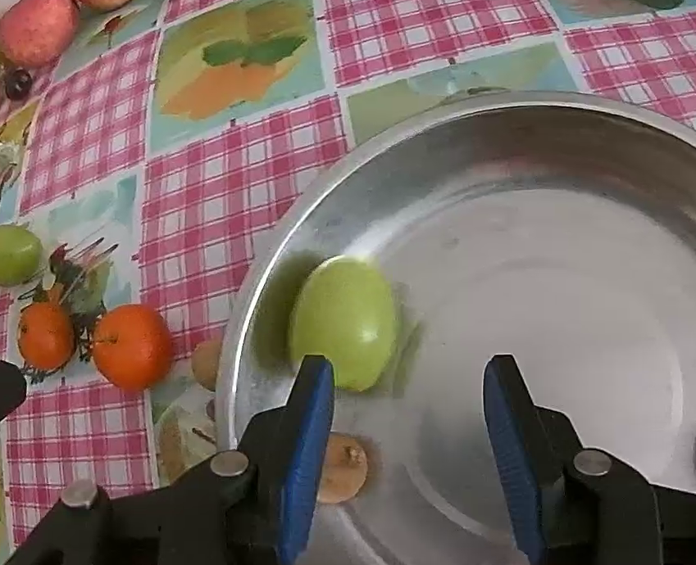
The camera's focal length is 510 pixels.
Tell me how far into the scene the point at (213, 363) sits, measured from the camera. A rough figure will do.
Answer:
0.20 m
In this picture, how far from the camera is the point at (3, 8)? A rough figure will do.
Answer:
0.37 m
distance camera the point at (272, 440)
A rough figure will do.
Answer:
0.09 m
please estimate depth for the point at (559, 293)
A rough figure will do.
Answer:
0.19 m
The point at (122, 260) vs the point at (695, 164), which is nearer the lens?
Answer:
the point at (695, 164)
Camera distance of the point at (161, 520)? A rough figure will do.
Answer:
0.07 m
